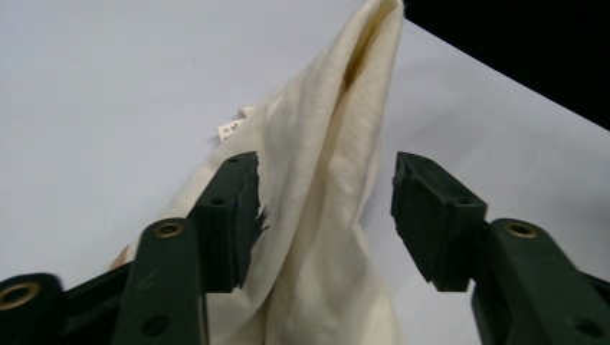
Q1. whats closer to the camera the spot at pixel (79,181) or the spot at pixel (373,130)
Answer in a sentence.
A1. The spot at pixel (373,130) is in front.

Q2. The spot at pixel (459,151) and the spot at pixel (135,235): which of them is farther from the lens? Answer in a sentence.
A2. The spot at pixel (459,151) is further away.

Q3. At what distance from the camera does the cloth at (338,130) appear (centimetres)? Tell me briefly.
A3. 9.3 centimeters, roughly.

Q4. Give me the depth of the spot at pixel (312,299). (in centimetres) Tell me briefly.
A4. About 10.0 centimeters from the camera.

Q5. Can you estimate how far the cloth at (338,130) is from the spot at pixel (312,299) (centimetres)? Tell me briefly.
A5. Roughly 5.4 centimeters.

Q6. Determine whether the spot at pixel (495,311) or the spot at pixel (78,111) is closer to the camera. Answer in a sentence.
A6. The spot at pixel (495,311) sits closer.

